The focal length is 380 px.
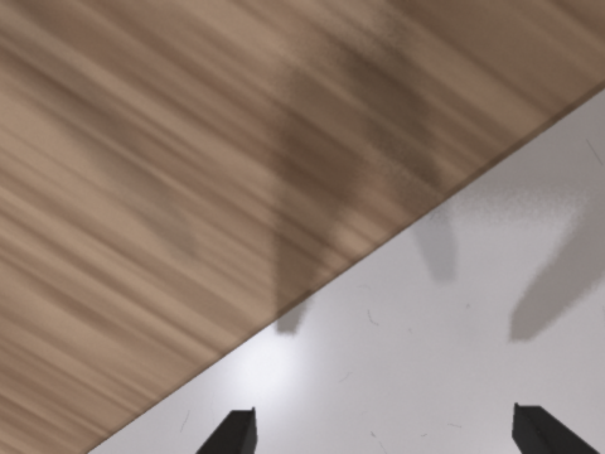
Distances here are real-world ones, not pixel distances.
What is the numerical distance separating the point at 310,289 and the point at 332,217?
0.073 ft

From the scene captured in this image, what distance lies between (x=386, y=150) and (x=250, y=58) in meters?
0.042

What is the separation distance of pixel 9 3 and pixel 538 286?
0.158 meters

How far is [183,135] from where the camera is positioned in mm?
105

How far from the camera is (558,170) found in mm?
93

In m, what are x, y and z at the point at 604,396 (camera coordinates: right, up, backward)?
(0.089, -0.050, -0.105)

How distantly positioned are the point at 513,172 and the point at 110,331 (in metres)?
0.126

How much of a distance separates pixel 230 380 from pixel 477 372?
75 mm

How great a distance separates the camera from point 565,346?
10.3cm

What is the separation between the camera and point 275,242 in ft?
0.355

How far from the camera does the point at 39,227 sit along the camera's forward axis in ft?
0.382

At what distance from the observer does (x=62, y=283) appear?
0.120 m

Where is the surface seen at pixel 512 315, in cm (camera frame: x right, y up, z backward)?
(5.9, -2.5, -10.3)

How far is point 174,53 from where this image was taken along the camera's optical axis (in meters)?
0.100

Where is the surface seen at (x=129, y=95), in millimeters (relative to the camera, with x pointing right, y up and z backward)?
(-46, 35, -104)

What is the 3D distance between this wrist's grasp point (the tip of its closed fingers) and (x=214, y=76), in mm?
97

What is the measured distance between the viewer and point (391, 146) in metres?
0.098

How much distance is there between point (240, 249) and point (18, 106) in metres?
0.071

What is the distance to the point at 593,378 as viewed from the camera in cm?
10.4
